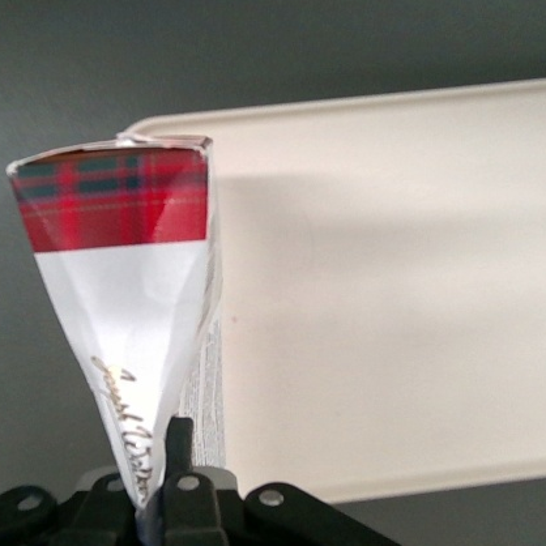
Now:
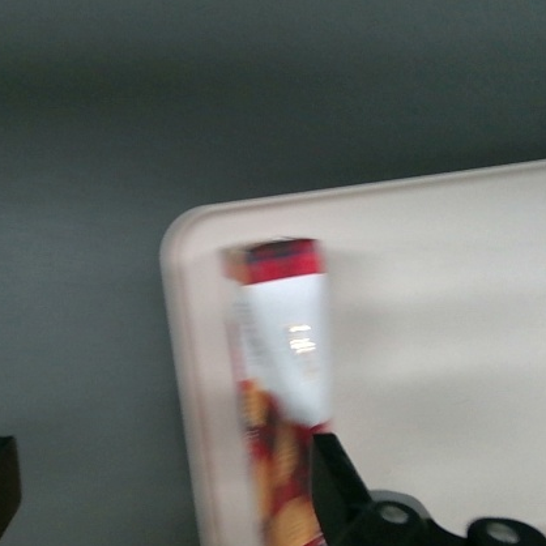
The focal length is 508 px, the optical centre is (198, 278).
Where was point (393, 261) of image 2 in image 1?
[362, 191]
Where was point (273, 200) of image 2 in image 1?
[233, 116]
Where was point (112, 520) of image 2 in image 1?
[53, 454]
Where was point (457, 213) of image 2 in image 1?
[437, 139]
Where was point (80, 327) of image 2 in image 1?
[13, 253]
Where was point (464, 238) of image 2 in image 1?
[441, 168]
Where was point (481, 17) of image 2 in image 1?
out of view
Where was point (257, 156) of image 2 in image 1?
[217, 62]
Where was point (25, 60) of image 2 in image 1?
out of view
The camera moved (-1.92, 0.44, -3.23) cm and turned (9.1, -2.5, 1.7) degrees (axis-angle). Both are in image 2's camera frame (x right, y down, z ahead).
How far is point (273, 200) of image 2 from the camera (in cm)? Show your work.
Match in image 1: (233, 116)
Lens distortion: small
Corrected for the turn = (233, 116) rotated by (-9.1, 2.5, -1.7) degrees = (250, 200)
Disparity in x = 250 - 273 = -23 px
Pixels from centre = 250 - 198 = 52 px
Depth = (focal length × move right - pixels from centre × move ahead) / disparity = (508 × (-1.92) - 52 × (-3.23)) / (-23) = (-975.36 - (-167.96)) / (-23) = -807.4 / (-23) = 35.1 cm
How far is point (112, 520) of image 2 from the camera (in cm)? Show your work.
Match in image 1: (53, 454)
Lens distortion: small
Corrected for the turn = (53, 454) rotated by (-9.1, 2.5, -1.7) degrees = (74, 552)
Disparity in x = 74 - 112 = -38 px
Pixels from centre = 74 - 198 = -124 px
Depth = (focal length × move right - pixels from centre × move ahead) / disparity = (508 × (-1.92) - (-124) × (-3.23)) / (-38) = (-975.36 - 400.52) / (-38) = -1375.88 / (-38) = 36.2 cm
